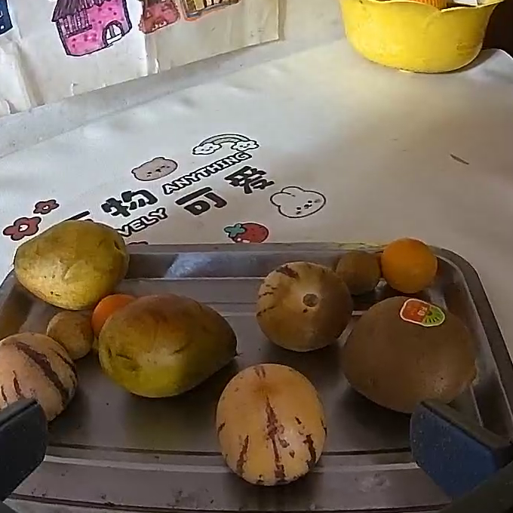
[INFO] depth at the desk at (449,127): 50.5 centimetres
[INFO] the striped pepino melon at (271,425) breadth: 4.5 centimetres
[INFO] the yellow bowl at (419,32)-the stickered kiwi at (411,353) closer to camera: the stickered kiwi
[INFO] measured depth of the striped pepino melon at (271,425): 22.0 centimetres
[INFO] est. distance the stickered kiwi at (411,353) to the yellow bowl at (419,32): 43.4 centimetres
